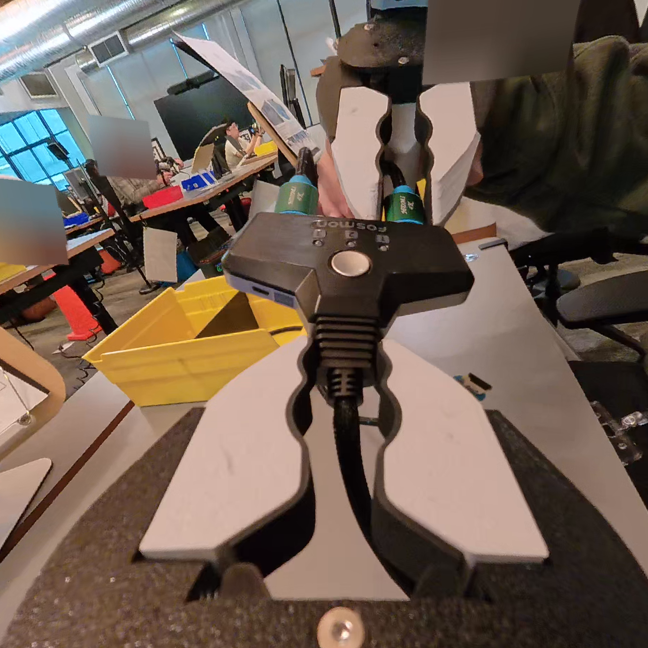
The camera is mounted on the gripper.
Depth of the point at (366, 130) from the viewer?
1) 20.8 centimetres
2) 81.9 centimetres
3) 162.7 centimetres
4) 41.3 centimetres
1
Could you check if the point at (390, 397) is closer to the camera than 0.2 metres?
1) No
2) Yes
2
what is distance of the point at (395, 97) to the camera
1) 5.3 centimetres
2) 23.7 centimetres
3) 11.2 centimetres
2
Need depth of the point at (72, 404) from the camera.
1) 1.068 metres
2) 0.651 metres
2
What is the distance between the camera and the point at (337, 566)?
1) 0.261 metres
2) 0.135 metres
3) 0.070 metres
1
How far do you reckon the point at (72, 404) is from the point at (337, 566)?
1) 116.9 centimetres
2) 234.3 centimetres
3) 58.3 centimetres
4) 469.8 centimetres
3
